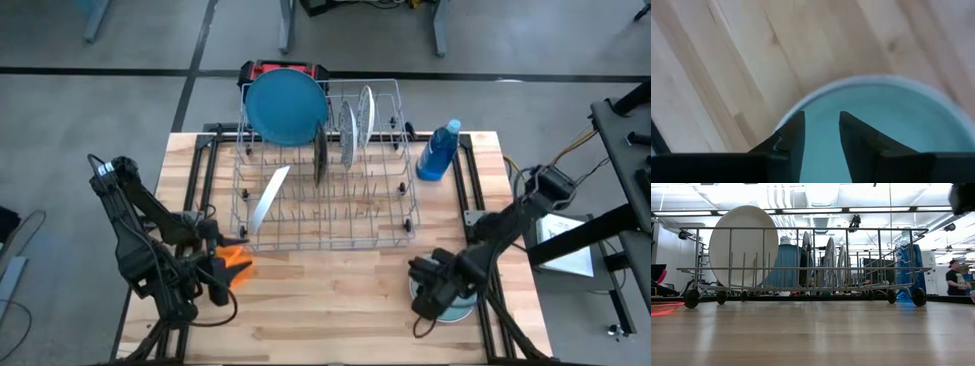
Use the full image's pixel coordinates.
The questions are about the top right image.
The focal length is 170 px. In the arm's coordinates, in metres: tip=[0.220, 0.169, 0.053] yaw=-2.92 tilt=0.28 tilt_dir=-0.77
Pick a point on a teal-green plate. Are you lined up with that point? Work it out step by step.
Teal-green plate: pixel (894, 122)
Where the gripper would land: (831, 104)
Error right in the image ≈ 0.062 m
Error up in the image ≈ -0.018 m
Image right, in the arm's axes = (cos(yaw), sin(yaw)) = (cos(-2.92), sin(-2.92)) = (-0.976, -0.220)
Image up, in the arm's axes = (-sin(yaw), cos(yaw)) = (0.220, -0.976)
Move = error right × image right + error up × image up = 0.062 × (-0.976, -0.220) + (-0.018) × (0.220, -0.976) = (-0.064, 0.004) m
Goal = tip + move = (0.220, 0.169) + (-0.064, 0.004) = (0.156, 0.173) m
Distance to move = √((-0.064)² + 0.004²) = 0.064 m
Lined up (within 0.02 m)? 0.064 ≥ 0.02, so no
